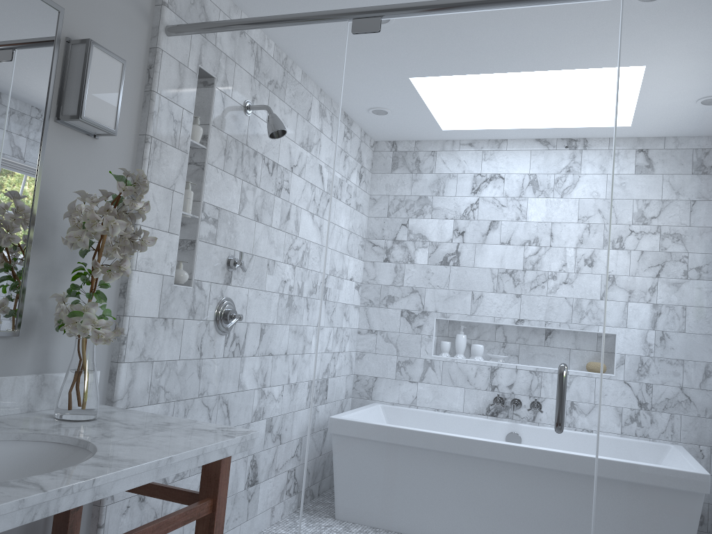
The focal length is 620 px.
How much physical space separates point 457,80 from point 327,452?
433 cm

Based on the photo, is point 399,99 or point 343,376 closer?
point 343,376

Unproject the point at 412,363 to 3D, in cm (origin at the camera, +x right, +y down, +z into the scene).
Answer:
(54, 92, 588)

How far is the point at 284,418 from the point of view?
5089mm

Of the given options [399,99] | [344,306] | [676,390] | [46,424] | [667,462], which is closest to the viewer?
[46,424]

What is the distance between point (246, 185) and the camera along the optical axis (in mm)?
5786

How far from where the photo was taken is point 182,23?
2345mm

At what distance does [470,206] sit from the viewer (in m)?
6.53

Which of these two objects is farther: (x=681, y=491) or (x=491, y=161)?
(x=491, y=161)

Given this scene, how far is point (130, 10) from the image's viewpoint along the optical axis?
7.01 feet

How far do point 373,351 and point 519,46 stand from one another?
3280mm

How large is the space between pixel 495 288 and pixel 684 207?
202 centimetres

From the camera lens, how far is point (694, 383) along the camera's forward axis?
5339 mm

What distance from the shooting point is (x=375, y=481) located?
4.78m

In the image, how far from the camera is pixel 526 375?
219 inches

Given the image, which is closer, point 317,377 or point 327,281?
point 317,377

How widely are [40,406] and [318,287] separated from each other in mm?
4071

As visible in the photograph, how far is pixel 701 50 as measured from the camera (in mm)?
5629

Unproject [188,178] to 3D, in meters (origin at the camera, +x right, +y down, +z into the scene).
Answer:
(-1.55, -0.82, 5.72)

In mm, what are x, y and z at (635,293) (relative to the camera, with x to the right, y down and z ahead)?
(2613, 243, 5758)

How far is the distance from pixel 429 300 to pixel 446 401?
3.42 feet

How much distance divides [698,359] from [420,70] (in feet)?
12.4

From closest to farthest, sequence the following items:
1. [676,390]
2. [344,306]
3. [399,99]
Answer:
[676,390] < [344,306] < [399,99]
